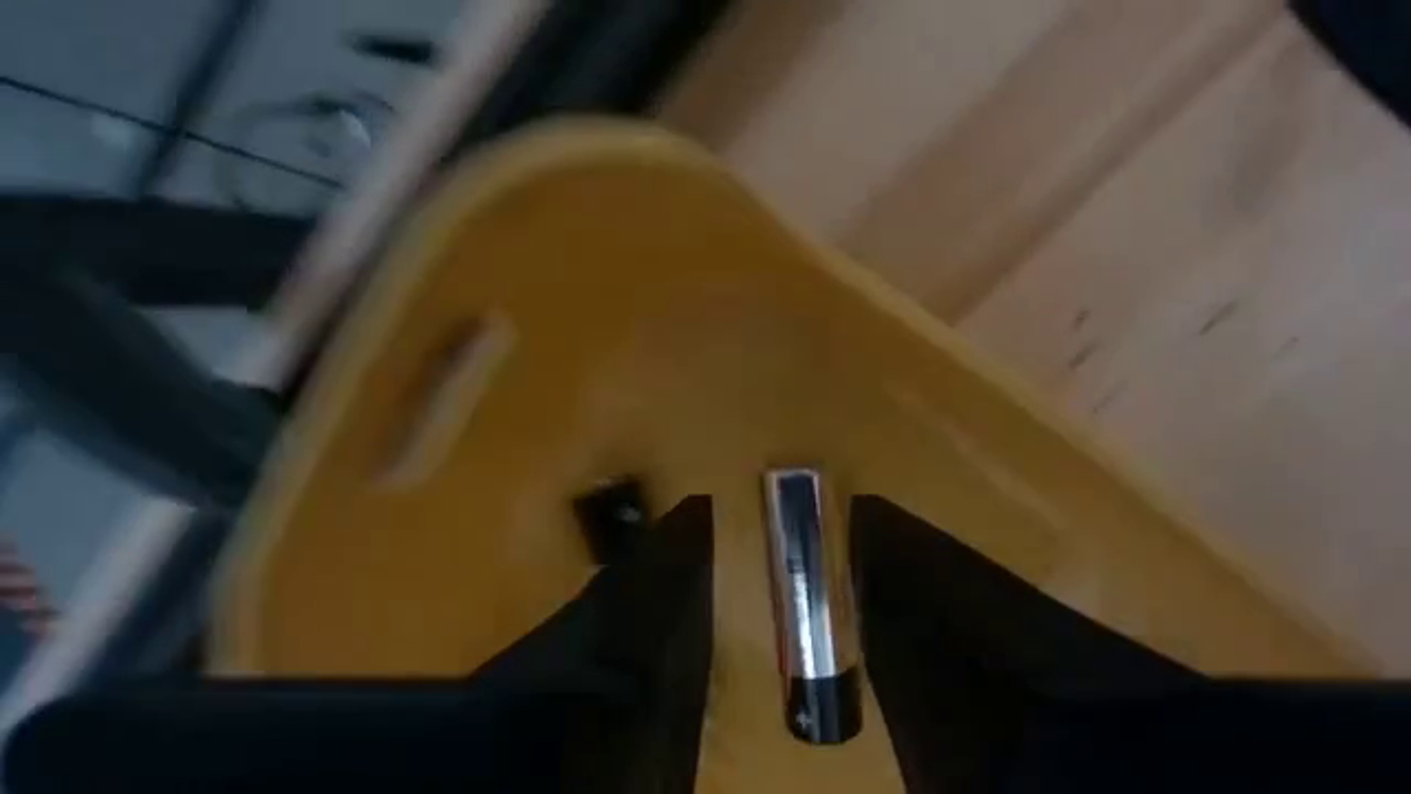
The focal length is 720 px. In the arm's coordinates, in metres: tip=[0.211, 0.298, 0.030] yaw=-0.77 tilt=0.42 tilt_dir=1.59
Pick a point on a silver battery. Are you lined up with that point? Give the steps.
Silver battery: at (799, 607)
Spot straight below the gripper: (786, 518)
Error right in the image ≈ 0.003 m
Error up in the image ≈ -0.013 m
Image right, in the arm's axes = (cos(yaw), sin(yaw)) = (cos(-0.77), sin(-0.77)) = (0.718, -0.696)
Image up, in the arm's axes = (-sin(yaw), cos(yaw)) = (0.696, 0.718)
Move = error right × image right + error up × image up = 0.003 × (0.718, -0.696) + (-0.013) × (0.696, 0.718) = (-0.007, -0.011) m
Target = tip + move = (0.211, 0.298) + (-0.007, -0.011) = (0.204, 0.287) m
Length of the move = √((-0.007)² + (-0.011)²) = 0.013 m
Lined up (within 0.02 m)? 0.013 < 0.02, so yes
